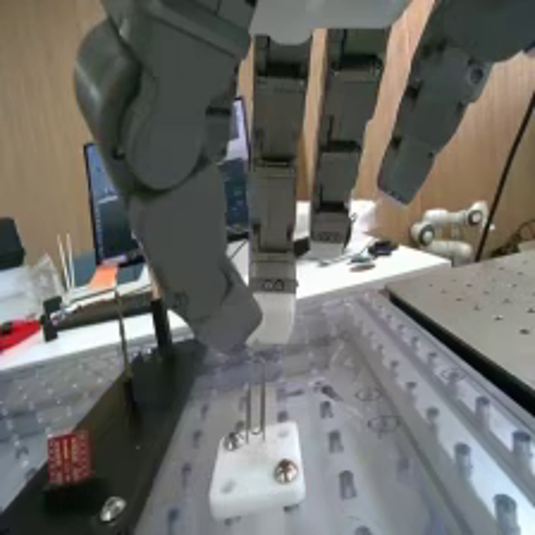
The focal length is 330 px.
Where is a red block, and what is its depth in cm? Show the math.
Position in the image: (68, 457)
Endpoints: (48, 458), (89, 458)
Span in the image = 89 − 48 = 41 px
Actual span ≈ 1.9 cm
Depth = focal length × actual span / span in the image = 330 × 1.9 / 41 = 15.3 cm
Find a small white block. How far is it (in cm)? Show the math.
Position in the image: (256, 476)
Endpoints: (213, 478), (302, 461)
Span in the image = √((302 − 213)² + (478 − 461)²) = 91 px
Actual span ≈ 3.9 cm
Depth = focal length × actual span / span in the image = 330 × 3.9 / 91 = 14.1 cm
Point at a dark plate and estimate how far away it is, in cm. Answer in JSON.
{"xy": [149, 419], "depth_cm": 19.8}
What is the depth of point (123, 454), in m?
0.169
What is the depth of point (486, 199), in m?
2.640
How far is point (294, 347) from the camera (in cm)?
26.7
